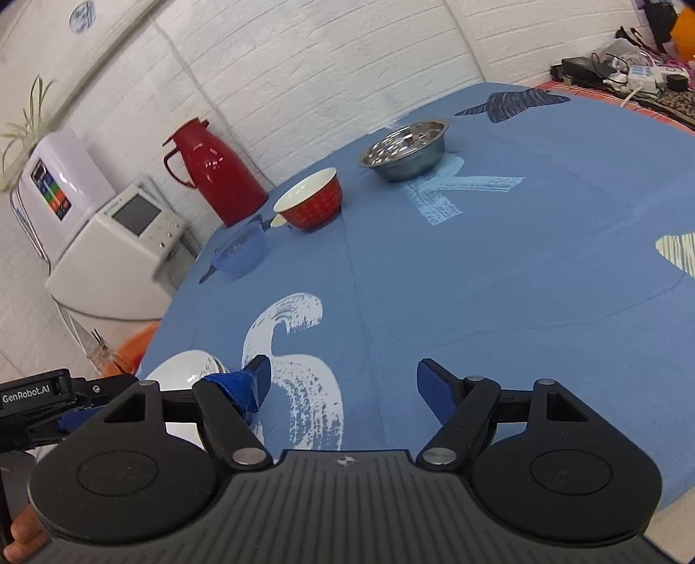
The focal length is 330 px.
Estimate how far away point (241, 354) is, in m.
0.332
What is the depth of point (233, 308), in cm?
42.4
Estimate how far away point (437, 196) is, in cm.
36.1
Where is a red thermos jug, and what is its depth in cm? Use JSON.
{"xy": [223, 179], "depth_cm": 73.0}
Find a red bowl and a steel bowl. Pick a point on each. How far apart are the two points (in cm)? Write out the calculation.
Red bowl: pixel (317, 196), depth ≈ 42.1 cm
Steel bowl: pixel (411, 159), depth ≈ 39.0 cm
Difference across the image ≈ 13.0 cm
Depth difference = 42.1 − 39.0 = 3.1 cm
Straight-line distance = √(difference across the image² + depth difference²) = √(13.0² + 3.1²) = 13.4 cm
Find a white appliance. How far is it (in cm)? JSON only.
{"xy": [114, 253], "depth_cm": 66.7}
